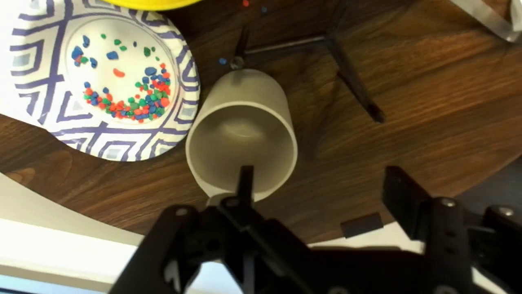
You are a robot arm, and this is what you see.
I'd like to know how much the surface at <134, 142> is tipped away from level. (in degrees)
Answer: 62°
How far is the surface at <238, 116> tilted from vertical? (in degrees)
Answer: 86°
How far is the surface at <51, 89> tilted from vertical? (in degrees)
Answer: 24°
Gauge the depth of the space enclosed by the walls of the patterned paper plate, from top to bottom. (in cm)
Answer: 3.4cm
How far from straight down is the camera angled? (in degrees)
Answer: 28°
